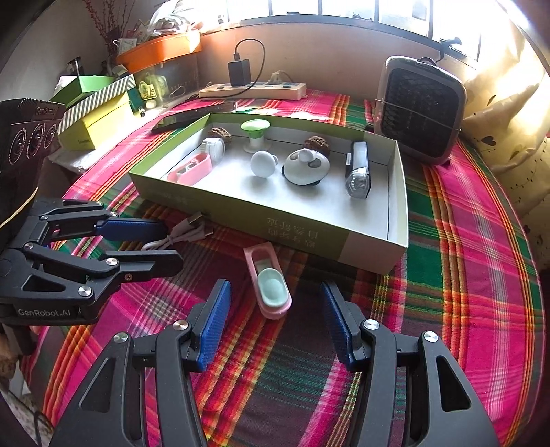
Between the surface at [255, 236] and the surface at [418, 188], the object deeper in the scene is the surface at [418, 188].
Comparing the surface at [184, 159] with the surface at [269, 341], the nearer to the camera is the surface at [269, 341].
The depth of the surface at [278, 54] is forty-three centimetres.
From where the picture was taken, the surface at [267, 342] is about eleven centimetres away.
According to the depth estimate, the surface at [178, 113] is thirty-five centimetres from the camera.
